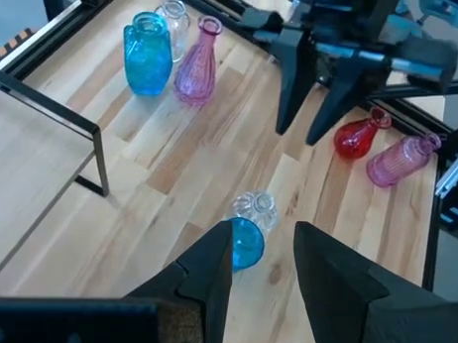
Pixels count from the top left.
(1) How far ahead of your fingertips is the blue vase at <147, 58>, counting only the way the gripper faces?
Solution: 38.8 cm
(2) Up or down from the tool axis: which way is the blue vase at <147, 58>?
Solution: up
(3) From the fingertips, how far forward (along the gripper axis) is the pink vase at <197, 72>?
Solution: 43.5 cm
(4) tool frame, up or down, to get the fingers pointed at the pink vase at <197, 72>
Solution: up
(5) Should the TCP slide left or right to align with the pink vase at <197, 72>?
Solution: left
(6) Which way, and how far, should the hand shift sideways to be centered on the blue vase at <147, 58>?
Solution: left by 14.2 cm
